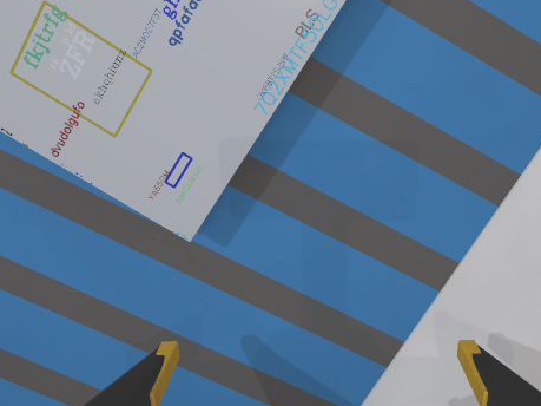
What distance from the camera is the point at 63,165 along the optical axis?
0.510ft

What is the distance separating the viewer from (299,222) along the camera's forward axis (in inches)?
6.76

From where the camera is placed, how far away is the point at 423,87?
15.0 cm

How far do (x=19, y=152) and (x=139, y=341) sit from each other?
0.090 metres

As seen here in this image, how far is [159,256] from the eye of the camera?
0.182m

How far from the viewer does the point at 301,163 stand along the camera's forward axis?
164 millimetres

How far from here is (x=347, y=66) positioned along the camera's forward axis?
0.150 m

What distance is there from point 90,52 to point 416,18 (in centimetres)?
10.9

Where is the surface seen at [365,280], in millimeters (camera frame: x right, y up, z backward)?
(39, -32, -177)

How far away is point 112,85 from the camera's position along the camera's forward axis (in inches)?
5.70

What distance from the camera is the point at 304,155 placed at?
6.40 inches

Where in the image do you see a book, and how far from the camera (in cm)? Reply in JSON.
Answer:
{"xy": [142, 25], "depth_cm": 13.8}

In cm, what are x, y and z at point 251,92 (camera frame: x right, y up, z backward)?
(-0.6, 3.6, -14.1)
